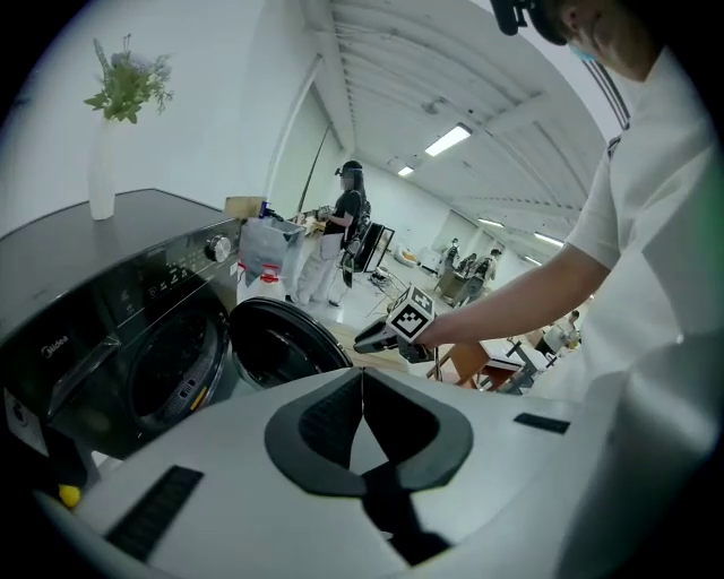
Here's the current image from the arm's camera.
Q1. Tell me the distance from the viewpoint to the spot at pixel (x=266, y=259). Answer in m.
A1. 1.499 m

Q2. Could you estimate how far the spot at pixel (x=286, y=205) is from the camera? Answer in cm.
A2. 264.3 cm

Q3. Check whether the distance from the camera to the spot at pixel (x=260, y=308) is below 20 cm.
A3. no

